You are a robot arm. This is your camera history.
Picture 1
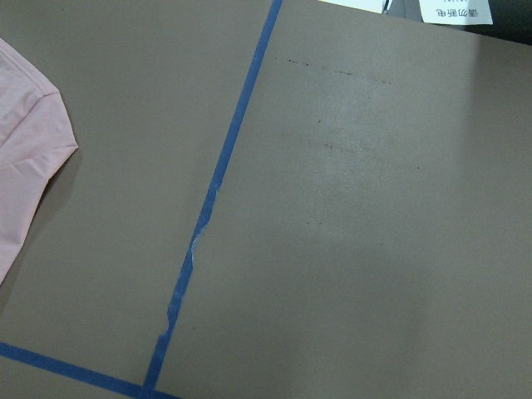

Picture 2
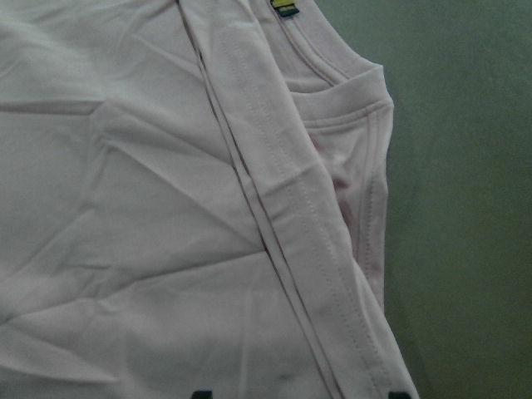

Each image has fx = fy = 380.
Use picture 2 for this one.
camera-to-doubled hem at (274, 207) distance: 0.177 m.
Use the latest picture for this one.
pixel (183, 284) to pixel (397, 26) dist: 0.174 m.
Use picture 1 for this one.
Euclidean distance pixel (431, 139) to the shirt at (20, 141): 0.391 m.
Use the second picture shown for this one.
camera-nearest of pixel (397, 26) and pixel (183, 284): Pixel (183, 284).
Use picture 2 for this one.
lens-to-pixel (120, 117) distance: 0.191 m.
